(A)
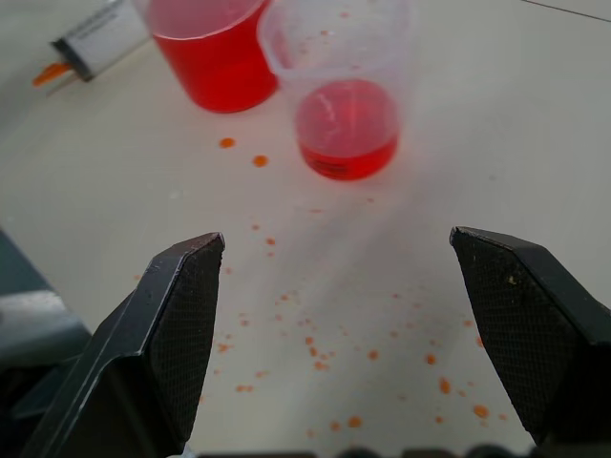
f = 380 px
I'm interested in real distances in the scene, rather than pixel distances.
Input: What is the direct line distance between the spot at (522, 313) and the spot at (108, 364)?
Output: 7.3 centimetres.
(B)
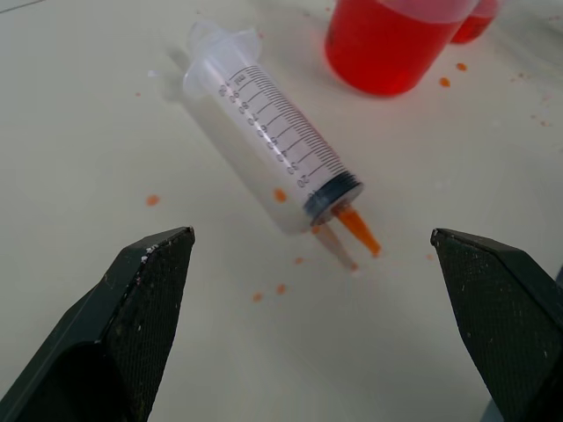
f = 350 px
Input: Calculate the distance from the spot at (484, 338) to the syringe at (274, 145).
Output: 15.6 centimetres.
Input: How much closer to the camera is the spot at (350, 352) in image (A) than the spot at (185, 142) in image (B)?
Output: 3.4 centimetres.
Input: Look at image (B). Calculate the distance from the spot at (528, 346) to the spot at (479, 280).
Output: 1.8 centimetres.
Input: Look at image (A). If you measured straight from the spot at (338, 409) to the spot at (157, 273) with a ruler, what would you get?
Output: 13.8 centimetres.
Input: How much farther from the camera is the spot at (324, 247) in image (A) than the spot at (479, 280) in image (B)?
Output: 14.4 centimetres.
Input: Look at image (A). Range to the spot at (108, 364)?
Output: 5.6 centimetres.
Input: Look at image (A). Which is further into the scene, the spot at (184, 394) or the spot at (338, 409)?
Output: The spot at (338, 409).
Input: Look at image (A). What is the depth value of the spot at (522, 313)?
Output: 7.2 centimetres.
